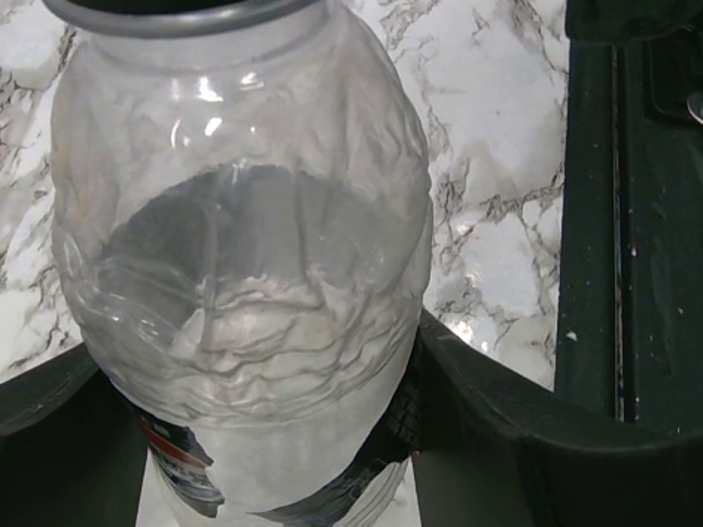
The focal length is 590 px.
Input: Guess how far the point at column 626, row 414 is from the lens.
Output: 11.4 inches
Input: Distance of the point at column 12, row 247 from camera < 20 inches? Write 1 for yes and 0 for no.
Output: 1
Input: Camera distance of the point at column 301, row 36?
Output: 2.6 inches
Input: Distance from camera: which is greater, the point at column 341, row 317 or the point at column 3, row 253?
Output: the point at column 3, row 253
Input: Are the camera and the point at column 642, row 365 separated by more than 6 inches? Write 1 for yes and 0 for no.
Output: 1
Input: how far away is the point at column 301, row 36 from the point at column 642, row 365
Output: 11.2 inches
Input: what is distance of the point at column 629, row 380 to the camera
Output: 11.6 inches
